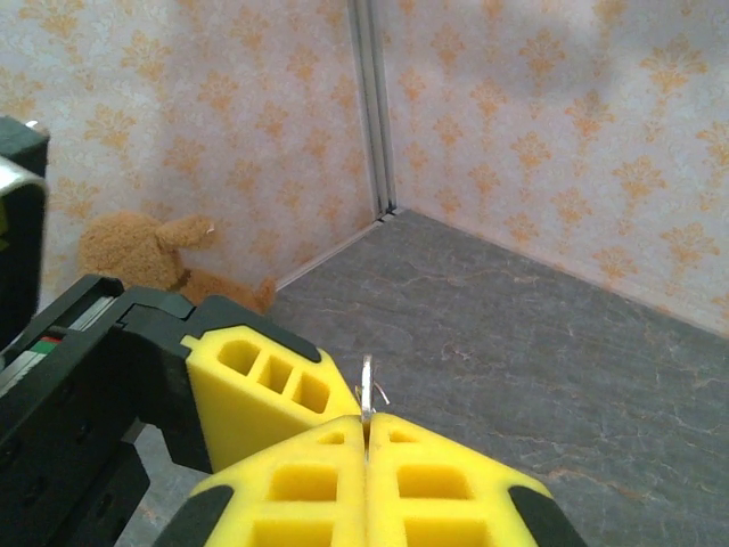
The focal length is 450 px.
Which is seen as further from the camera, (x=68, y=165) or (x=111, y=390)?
(x=68, y=165)

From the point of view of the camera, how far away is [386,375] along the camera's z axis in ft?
1.766

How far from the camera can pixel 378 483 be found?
65 millimetres

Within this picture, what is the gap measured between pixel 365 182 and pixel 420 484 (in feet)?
2.621

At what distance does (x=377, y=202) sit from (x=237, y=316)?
757mm

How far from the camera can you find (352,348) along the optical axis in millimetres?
581

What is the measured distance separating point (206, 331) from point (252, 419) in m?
0.029

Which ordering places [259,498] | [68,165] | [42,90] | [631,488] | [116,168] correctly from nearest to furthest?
[259,498]
[631,488]
[42,90]
[68,165]
[116,168]

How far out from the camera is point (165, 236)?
489mm

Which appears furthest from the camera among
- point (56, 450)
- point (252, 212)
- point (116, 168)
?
point (252, 212)

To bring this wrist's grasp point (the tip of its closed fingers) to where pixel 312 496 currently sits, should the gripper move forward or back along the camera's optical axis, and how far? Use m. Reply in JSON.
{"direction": "back", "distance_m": 0.019}

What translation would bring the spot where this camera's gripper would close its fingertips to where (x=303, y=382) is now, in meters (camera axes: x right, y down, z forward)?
(-0.020, -0.002, 0.039)

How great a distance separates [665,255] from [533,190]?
18.6cm

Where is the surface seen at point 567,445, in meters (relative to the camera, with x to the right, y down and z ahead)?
(0.199, 0.175, 0.442)

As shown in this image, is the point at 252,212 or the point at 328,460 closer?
the point at 328,460

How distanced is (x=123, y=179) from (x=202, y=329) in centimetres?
52.0

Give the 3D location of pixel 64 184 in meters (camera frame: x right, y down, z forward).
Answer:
(-0.356, -0.100, 0.516)

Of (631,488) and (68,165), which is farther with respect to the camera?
(68,165)

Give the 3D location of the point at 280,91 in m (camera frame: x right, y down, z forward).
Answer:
(-0.131, -0.264, 0.657)

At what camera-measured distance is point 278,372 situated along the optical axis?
13.3 cm

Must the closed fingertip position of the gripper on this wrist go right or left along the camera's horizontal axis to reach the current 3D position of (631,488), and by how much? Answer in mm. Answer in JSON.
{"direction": "right", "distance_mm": 240}

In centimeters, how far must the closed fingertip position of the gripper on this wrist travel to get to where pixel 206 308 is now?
6.9

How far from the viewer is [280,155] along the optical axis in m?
0.700

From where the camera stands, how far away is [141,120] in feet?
1.789

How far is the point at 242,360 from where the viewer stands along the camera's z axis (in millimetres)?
134

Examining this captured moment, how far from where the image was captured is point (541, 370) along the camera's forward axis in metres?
0.515

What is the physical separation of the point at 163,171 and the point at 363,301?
1.064 ft
